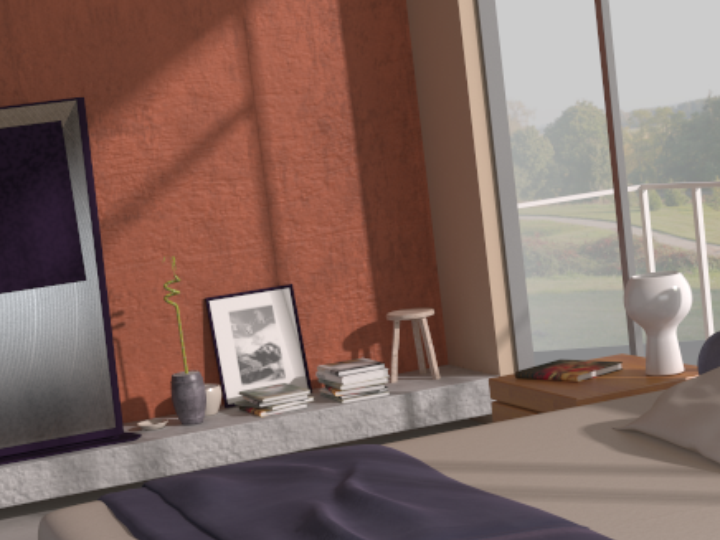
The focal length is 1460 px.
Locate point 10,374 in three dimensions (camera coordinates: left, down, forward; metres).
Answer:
(1.56, 0.46, 6.43)

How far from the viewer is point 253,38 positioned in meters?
7.29

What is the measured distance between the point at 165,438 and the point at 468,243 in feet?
5.97

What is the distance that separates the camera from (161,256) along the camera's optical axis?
7152mm

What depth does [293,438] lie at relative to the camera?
683 cm

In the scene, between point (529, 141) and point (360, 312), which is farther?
point (529, 141)

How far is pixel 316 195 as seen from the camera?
7444mm

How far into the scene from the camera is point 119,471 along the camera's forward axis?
652 centimetres

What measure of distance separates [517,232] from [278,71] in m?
1.42

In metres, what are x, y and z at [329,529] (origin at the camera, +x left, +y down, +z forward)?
(0.07, 0.59, 3.30)

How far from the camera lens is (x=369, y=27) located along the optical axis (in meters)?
7.52

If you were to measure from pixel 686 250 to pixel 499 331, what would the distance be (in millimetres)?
17000

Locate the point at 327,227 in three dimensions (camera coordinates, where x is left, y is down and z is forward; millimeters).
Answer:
(166, -217, 7472)

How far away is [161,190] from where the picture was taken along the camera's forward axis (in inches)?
281

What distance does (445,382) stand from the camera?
23.7ft

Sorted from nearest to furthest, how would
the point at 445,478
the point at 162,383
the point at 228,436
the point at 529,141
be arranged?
the point at 445,478, the point at 228,436, the point at 162,383, the point at 529,141

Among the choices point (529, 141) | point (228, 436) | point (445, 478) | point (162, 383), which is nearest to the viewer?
point (445, 478)

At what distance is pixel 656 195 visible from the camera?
77.6ft

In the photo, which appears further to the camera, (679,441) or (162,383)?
(162,383)

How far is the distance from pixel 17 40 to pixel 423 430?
2.78m

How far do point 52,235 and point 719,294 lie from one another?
60.4 feet

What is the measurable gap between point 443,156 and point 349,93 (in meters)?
0.57

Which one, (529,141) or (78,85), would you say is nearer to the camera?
(78,85)
